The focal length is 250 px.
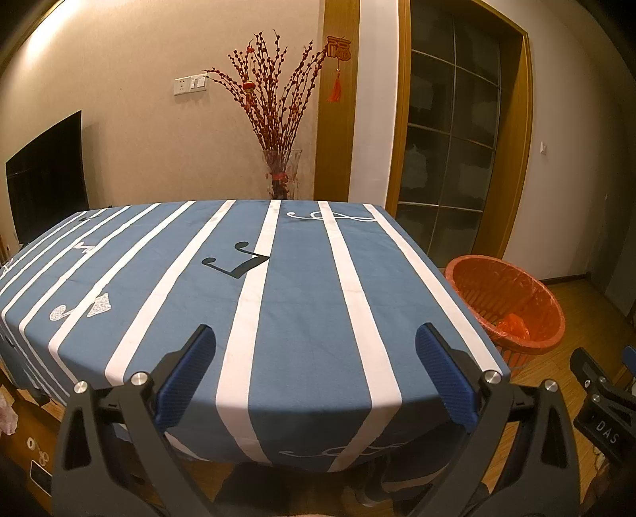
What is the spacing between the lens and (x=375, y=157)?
41.71 inches

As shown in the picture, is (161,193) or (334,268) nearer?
(334,268)

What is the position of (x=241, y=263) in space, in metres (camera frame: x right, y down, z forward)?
(-0.117, 0.004, 0.370)

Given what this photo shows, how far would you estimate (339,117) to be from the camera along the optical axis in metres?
0.942

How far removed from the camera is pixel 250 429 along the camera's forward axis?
0.179 metres

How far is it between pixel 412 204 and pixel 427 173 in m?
0.240

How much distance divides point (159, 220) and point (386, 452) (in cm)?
65.5

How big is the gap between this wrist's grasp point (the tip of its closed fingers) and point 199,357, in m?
0.064

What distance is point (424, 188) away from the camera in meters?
1.459

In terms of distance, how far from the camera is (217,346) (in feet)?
0.734

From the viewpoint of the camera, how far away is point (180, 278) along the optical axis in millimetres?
320

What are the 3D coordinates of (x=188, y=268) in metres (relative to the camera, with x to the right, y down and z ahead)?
(-0.200, 0.012, 0.345)

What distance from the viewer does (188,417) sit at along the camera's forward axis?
6.78 inches

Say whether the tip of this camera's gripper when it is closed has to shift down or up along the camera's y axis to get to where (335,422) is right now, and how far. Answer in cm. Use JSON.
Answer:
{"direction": "down", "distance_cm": 10.8}

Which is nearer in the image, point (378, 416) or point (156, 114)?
point (378, 416)

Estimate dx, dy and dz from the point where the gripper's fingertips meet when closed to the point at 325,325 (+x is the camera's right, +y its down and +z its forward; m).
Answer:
(0.010, 0.038, 0.136)

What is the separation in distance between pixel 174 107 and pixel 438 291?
1253mm

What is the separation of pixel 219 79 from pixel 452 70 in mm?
1404

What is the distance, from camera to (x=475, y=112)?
1.188 meters

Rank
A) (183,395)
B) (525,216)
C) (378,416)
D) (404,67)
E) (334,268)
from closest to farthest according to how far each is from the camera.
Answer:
(183,395)
(378,416)
(334,268)
(404,67)
(525,216)

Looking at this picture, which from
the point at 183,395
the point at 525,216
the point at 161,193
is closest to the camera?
the point at 183,395

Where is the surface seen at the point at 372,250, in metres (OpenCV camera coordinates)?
(0.101, -0.018, 0.436)

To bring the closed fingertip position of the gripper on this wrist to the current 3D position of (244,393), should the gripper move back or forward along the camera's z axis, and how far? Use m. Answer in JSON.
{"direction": "forward", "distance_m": 0.051}

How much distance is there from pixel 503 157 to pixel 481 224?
569mm

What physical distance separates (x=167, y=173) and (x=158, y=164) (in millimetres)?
72

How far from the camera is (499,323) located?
0.449 metres
